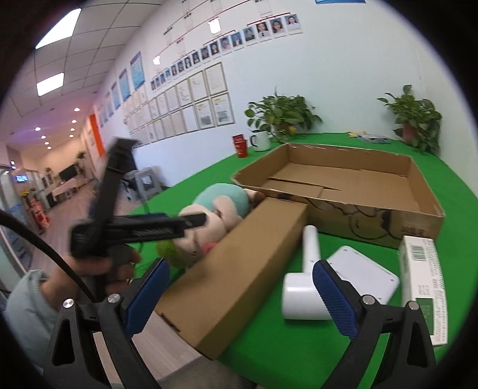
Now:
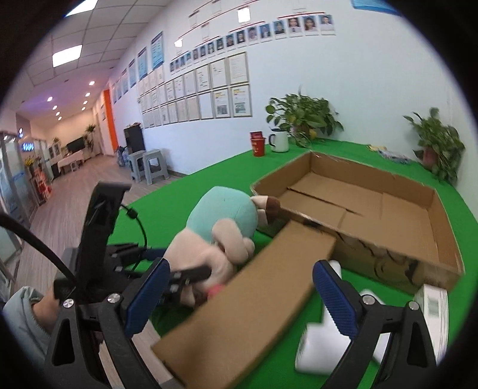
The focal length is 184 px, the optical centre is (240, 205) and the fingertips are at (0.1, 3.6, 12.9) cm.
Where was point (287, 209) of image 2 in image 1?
[261, 188]
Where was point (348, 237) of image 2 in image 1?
[318, 202]
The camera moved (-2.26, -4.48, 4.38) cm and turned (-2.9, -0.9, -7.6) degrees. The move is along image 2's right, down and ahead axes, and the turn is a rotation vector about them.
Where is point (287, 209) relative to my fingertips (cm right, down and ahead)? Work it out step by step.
In image 1: (261, 188)
Lens distortion: small
With the camera's turn undone = (261, 188) rotated by (2.9, 0.9, 7.6) degrees = (267, 182)
Disparity in y = 182 − 209 = -27 px
Pixels from centre = 182 − 205 = -23 px
Depth = (focal length × move down − pixels from centre × move ahead) ÷ disparity = (184 × (-4.48) − (-23) × 4.38) ÷ (-27) = (-824.32 − (-100.74)) ÷ (-27) = -723.58 ÷ (-27) = 26.8 cm
Right of the camera ≈ 7.0 cm
Down from the camera ≈ 0.5 cm
Offset = (right, down, depth) − fingertips = (7.0, 0.5, 26.8) − (0.1, 3.6, 12.9) = (6.9, -3.1, 13.9) cm
Between the fingers? no
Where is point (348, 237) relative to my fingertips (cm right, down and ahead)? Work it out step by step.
In image 1: (318, 202)
Lens distortion: too large to triangulate
Estimated depth ≈ 21.0 cm
Right of the camera ≈ 14.2 cm
Down from the camera ≈ 4.2 cm
Offset = (right, down, depth) − fingertips = (14.2, 4.2, 21.0) − (0.1, 3.6, 12.9) = (14.1, 0.6, 8.1) cm
Between the fingers? no
